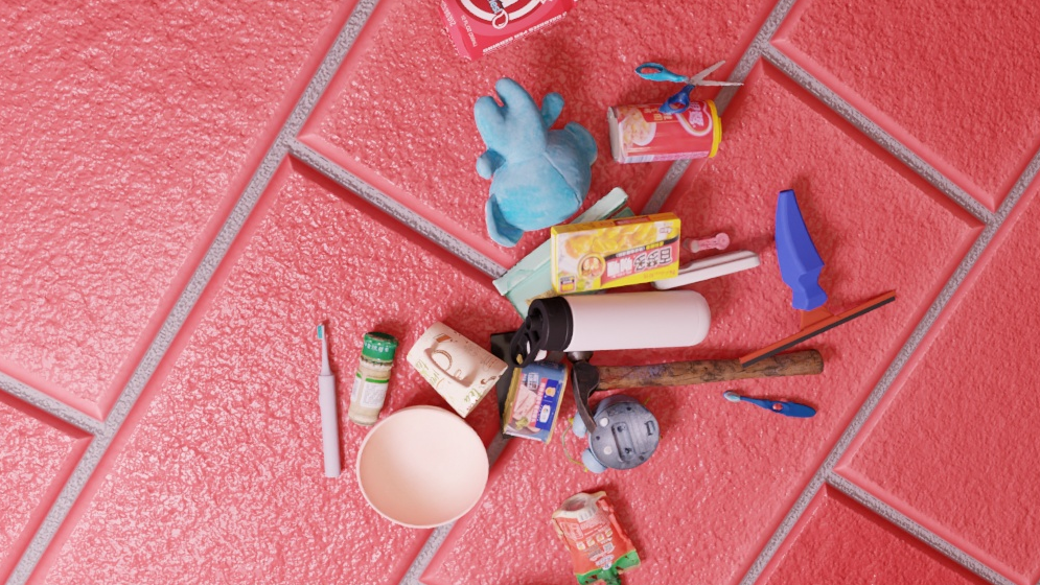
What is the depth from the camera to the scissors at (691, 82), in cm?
111.1
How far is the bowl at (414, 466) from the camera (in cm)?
115.1
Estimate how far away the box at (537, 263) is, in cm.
113.1
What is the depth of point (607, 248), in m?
1.090
